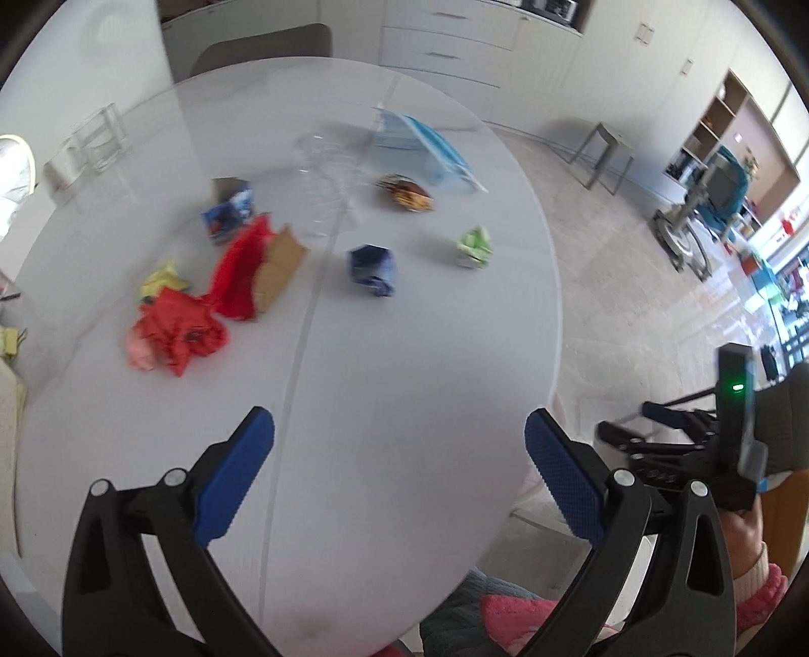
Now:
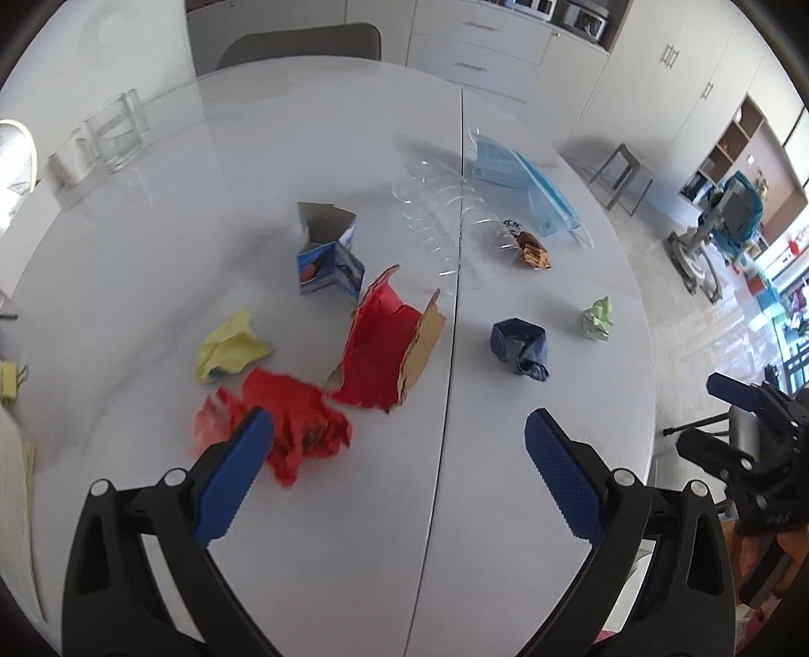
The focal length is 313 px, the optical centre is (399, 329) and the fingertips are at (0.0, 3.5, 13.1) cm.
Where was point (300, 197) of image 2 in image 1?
[217, 175]
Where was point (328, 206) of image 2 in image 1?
[233, 179]
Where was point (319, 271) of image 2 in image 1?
[224, 225]
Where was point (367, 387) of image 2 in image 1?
[241, 302]
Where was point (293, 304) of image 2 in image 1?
[209, 253]
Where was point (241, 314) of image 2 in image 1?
[169, 260]
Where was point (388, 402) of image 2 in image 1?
[249, 311]
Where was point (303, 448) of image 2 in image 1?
[186, 347]
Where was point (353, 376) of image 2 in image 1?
[233, 295]
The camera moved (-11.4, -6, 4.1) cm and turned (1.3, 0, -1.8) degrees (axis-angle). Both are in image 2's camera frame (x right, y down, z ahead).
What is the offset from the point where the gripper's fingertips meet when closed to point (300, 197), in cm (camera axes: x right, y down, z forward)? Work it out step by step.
Same point in image 1: (217, 175)
Lens distortion: too large to triangulate
Depth ≈ 29.4 cm
Right of the camera ≈ -10.3 cm
Down from the camera ≈ -13.8 cm
From the fingertips = (right, down, depth) − fingertips = (-10.3, -13.8, 29.4) − (0.0, 3.5, 13.1) = (-10.3, -17.3, 16.3) cm
Would closing now pinch that exact spot? no
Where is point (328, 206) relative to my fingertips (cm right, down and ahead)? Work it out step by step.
Same point in image 1: (233, 179)
Lens distortion: too large to triangulate
Depth ≈ 22.6 cm
Right of the camera ≈ -5.5 cm
Down from the camera ≈ -9.6 cm
From the fingertips = (right, down, depth) − fingertips = (-5.5, -9.6, 22.6) − (0.0, 3.5, 13.1) = (-5.5, -13.1, 9.5) cm
Would closing now pinch that exact spot? no
